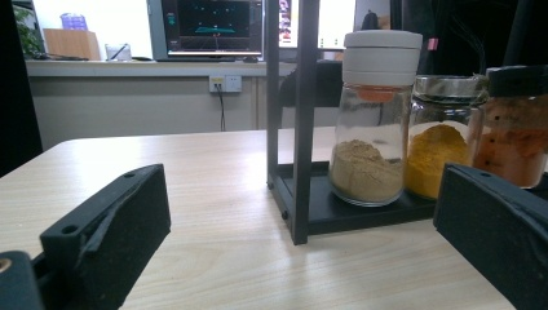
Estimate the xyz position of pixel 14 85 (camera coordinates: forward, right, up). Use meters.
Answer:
(1.033, -0.957, 0.261)

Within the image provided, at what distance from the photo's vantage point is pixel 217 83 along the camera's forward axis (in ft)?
5.016

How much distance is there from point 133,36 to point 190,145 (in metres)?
3.447

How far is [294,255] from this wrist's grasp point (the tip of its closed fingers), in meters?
0.119

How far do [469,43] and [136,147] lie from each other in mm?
1613

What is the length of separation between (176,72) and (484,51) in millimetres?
1528

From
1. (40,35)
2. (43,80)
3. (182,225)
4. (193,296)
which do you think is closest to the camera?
(193,296)

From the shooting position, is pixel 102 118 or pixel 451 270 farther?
pixel 102 118

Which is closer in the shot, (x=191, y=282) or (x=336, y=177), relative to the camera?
(x=191, y=282)

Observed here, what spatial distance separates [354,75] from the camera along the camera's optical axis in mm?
249

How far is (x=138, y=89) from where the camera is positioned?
144.3 cm

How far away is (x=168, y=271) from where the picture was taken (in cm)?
19.2

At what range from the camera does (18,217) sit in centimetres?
26.3

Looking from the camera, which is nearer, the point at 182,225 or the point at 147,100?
the point at 182,225

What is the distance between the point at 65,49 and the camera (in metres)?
3.121

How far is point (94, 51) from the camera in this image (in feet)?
10.754

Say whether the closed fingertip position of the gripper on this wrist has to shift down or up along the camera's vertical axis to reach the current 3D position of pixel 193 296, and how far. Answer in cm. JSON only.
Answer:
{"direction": "down", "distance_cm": 7.9}

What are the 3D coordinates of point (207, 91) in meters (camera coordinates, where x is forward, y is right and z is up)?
(1.534, -0.362, 0.356)

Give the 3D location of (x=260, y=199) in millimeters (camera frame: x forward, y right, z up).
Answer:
(305, -15, -47)

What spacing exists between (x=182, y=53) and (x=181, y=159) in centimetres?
153.8

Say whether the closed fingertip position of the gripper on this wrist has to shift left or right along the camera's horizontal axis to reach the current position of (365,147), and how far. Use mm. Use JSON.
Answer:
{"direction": "right", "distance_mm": 73}

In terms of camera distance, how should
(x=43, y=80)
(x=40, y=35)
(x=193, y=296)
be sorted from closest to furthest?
(x=193, y=296) → (x=43, y=80) → (x=40, y=35)

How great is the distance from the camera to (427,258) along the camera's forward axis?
21.6 cm

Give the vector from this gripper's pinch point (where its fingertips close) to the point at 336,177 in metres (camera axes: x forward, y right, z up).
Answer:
(0.168, 0.053, -0.014)

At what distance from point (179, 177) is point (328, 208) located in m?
0.195

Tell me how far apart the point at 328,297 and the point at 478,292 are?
0.102m

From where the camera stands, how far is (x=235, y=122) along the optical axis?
1631 mm
